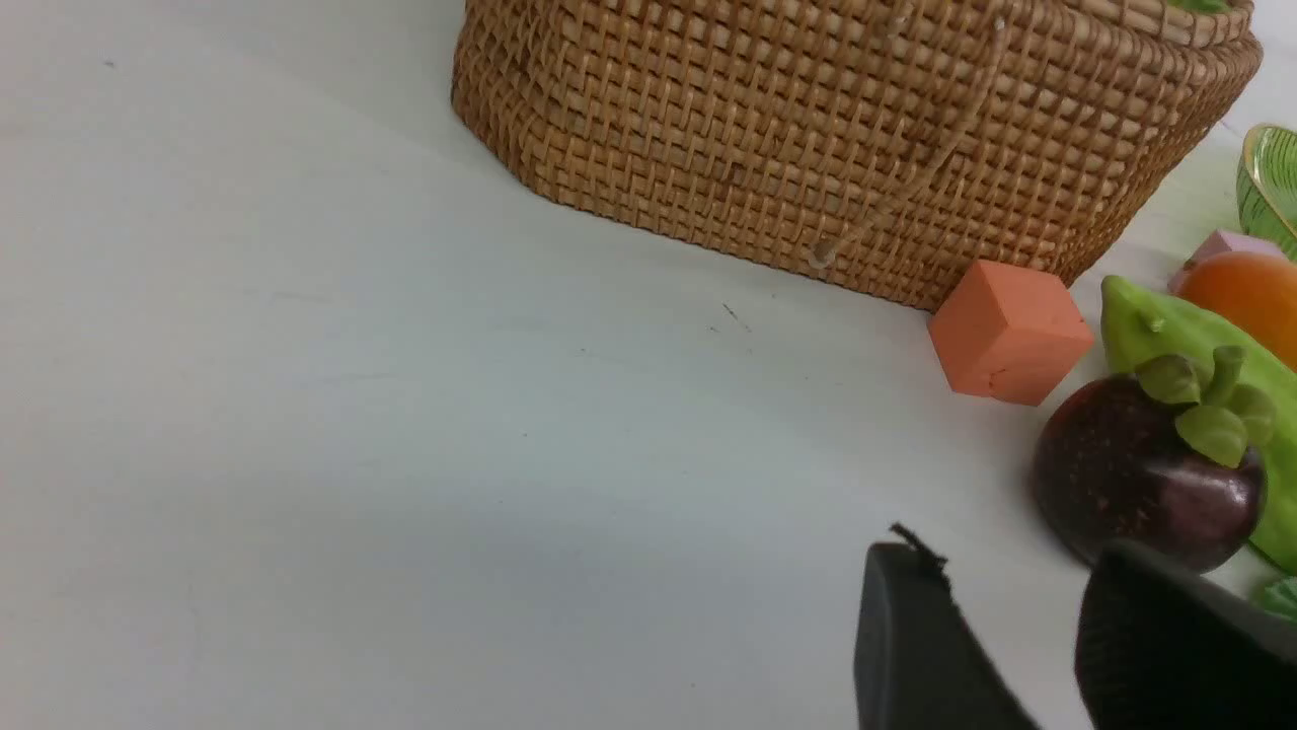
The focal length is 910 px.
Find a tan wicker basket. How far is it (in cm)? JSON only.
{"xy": [810, 131], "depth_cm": 29.3}
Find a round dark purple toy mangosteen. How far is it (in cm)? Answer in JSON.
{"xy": [1146, 477], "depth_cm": 25.9}
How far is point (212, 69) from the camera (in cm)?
31.0
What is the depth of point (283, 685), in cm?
18.5
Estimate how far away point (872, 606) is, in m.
0.109
